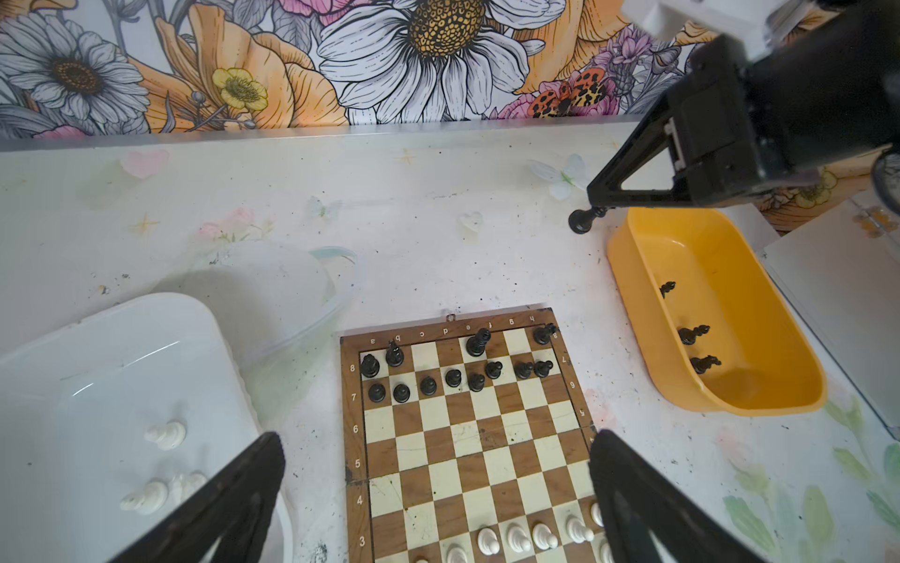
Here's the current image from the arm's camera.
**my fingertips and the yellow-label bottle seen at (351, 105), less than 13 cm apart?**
can't see any yellow-label bottle

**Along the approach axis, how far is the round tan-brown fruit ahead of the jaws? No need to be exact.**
not in frame

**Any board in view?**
yes

